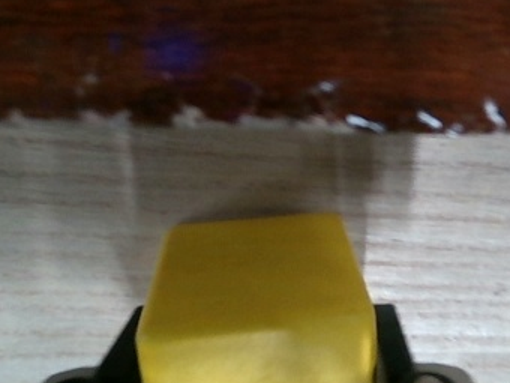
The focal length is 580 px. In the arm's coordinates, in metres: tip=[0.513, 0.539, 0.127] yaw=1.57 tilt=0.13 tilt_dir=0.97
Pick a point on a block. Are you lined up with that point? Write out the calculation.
Block: pixel (258, 328)
Spot straight below the gripper: (265, 331)
Error right in the image ~ -0.003 m
Error up in the image ~ 0.025 m
Image right, in the arm's axes = (cos(yaw), sin(yaw)) = (cos(1.57), sin(1.57)) = (0.001, 1.000)
Image up, in the arm's axes = (-sin(yaw), cos(yaw)) = (-1.000, 0.001)
Move = error right * image right + error up * image up = -0.003 * (0.001, 1.000) + 0.025 * (-1.000, 0.001) = (-0.025, -0.003) m
Target = tip + move = (0.513, 0.539) + (-0.025, -0.003) = (0.488, 0.536) m
Length of the move = sqrt((-0.025)**2 + (-0.003)**2) = 0.025 m
Lined up (within 0.02 m)? 0.025 >= 0.02, so no
